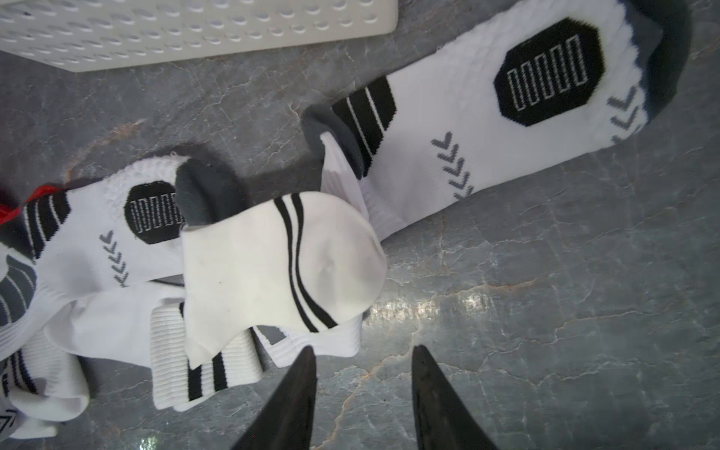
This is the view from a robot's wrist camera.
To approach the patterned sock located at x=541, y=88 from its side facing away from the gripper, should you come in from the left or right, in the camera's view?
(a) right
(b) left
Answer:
(a) right
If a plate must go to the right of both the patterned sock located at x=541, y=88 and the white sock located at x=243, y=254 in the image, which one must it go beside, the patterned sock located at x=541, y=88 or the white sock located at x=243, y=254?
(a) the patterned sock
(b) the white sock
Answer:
(a) the patterned sock
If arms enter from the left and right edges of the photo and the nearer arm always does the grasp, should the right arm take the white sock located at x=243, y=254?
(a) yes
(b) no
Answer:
(b) no
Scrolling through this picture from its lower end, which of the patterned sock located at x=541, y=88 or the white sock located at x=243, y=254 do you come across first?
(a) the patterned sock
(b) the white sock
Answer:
(b) the white sock
